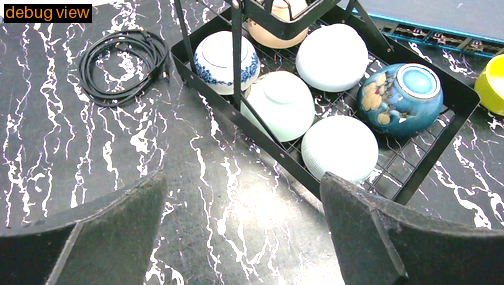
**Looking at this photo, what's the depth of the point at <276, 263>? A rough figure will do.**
~35 centimetres

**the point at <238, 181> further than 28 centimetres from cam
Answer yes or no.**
yes

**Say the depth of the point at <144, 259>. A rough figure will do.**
~12 centimetres

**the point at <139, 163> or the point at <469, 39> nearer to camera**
the point at <139, 163>

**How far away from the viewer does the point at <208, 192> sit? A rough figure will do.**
~39 centimetres

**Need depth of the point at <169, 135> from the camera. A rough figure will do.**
~43 centimetres

